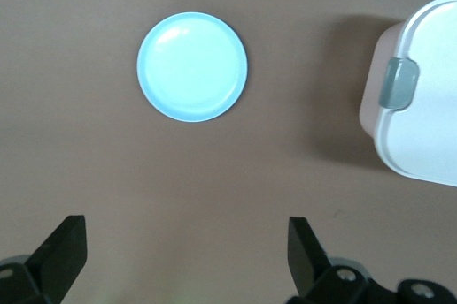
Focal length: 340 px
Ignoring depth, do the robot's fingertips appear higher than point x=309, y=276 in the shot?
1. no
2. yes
2.
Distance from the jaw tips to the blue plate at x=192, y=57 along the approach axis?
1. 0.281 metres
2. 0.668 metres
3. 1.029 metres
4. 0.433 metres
4.
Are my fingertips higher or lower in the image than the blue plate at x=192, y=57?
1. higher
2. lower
2.
